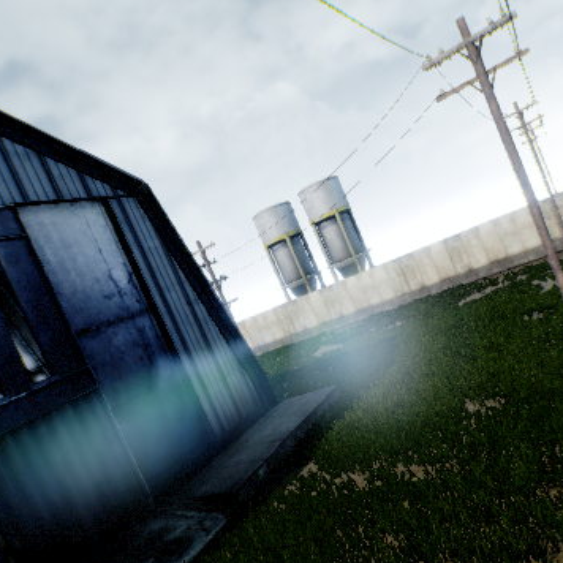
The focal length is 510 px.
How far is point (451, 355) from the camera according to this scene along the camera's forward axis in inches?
806

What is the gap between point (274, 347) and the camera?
4605 cm

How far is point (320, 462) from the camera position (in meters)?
15.5

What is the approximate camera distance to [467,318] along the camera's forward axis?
25.3m

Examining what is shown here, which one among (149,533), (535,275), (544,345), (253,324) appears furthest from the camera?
(253,324)

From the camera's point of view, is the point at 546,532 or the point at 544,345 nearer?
the point at 546,532

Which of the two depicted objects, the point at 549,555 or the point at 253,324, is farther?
the point at 253,324

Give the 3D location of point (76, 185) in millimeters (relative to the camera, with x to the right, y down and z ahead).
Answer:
(-7287, -3329, 18547)

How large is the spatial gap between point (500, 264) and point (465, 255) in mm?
2473

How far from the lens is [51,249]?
16687 mm

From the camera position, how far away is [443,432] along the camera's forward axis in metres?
13.3

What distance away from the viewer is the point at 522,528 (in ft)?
26.1

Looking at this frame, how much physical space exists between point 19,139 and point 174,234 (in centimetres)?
650

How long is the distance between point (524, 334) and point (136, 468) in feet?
47.7

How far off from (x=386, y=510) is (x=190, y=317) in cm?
1216

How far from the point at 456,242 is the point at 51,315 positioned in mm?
29294

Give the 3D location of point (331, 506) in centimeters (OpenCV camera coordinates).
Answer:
(122, 553, 1195)

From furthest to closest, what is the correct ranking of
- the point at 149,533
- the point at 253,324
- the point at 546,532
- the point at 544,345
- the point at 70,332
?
the point at 253,324, the point at 544,345, the point at 70,332, the point at 149,533, the point at 546,532

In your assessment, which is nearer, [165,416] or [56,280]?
[56,280]

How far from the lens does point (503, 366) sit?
53.4 ft

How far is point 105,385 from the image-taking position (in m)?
16.4

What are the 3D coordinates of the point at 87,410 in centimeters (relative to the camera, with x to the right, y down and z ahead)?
(-591, 400, 1539)

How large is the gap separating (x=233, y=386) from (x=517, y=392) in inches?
453
